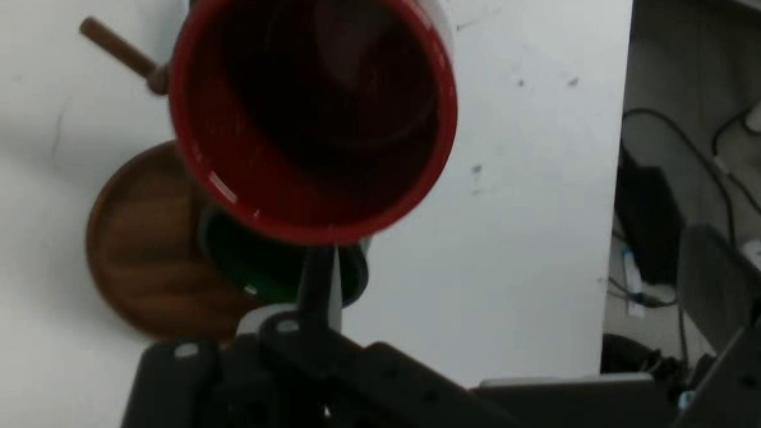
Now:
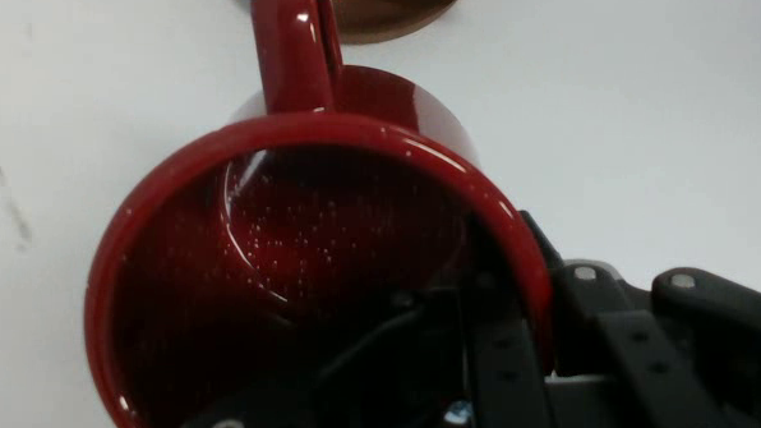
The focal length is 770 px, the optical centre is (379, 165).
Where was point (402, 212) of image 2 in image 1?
out of view
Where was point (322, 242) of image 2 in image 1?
out of view
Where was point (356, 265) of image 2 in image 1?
out of view
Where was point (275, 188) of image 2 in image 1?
out of view
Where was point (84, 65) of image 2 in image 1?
out of view
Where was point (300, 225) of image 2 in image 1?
out of view
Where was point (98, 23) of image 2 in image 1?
out of view
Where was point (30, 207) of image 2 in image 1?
out of view
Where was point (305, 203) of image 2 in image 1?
out of view
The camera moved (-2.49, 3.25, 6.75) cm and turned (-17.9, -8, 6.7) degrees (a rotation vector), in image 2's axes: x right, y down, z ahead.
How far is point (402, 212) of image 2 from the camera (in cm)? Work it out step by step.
Match in image 1: out of view, so can't triangulate
Depth by eye ≈ 20.9 cm
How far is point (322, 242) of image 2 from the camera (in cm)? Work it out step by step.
Match in image 1: out of view, so can't triangulate
Depth by eye ≈ 21.3 cm
